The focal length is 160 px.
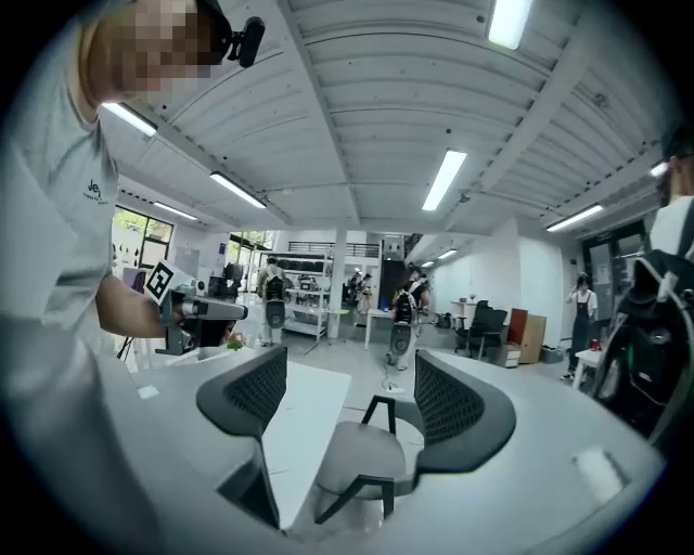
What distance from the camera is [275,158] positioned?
198.7 cm

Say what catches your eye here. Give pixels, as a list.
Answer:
- grey chair (363, 456)

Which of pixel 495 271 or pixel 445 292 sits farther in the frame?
pixel 445 292

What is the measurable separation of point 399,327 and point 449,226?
2.500 meters

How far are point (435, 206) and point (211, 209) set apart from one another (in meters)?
5.217

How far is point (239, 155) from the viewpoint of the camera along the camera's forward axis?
1.843 meters

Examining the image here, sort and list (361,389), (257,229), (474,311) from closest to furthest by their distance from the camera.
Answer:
(361,389) < (474,311) < (257,229)

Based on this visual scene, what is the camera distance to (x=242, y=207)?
3587 millimetres

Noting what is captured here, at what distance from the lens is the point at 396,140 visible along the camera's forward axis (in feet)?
5.094

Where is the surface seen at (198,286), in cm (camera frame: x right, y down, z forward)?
(-29.3, 2.7, 25.9)

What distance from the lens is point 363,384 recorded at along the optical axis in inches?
71.98

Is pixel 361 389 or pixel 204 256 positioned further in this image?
pixel 204 256

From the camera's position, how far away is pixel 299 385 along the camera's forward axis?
24.64 inches

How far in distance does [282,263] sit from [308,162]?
2379 millimetres

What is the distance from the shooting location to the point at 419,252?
476.7 centimetres

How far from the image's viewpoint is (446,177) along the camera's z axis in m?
1.493

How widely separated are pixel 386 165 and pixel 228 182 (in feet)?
7.616

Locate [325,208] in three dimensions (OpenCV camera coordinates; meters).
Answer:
(-0.479, -1.446, 3.532)
